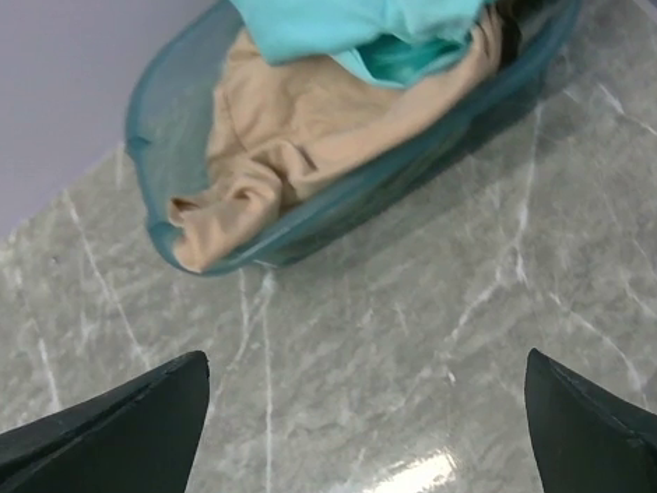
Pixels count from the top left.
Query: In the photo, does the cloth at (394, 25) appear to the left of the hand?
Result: nope
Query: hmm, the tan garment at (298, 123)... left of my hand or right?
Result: left
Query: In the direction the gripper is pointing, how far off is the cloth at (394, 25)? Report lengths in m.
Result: around 0.274 metres
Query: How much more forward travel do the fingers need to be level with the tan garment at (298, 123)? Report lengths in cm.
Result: around 33.9 centimetres
